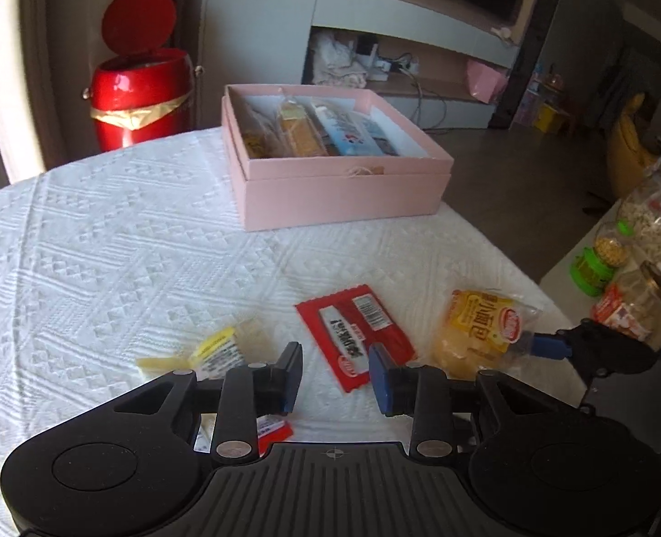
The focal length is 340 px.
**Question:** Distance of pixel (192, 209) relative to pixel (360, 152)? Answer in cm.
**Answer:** approx. 17 centimetres

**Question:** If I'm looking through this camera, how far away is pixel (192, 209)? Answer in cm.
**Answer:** approx. 29 centimetres

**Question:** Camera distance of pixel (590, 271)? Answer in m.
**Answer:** approx. 0.50 metres

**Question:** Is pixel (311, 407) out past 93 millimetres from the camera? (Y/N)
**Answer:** Y

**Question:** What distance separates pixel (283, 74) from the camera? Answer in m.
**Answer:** approx. 1.21 metres

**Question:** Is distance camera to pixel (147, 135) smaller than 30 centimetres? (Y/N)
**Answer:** N

